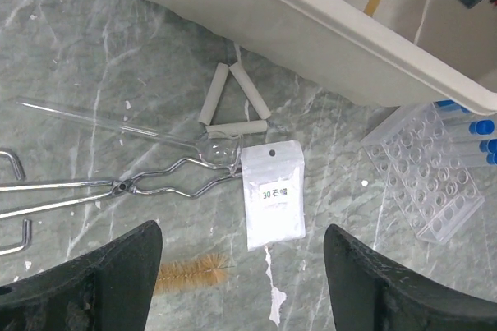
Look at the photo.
1. If image x increased to the left instead, would the x of the brush located at [186, 275] minus the x of the white packet located at [273, 163] be positive or negative?
positive
2. If this photo were mirrored by mistake, on which side of the white packet located at [273, 163] would the brush located at [186, 275] appear, left or right?
right
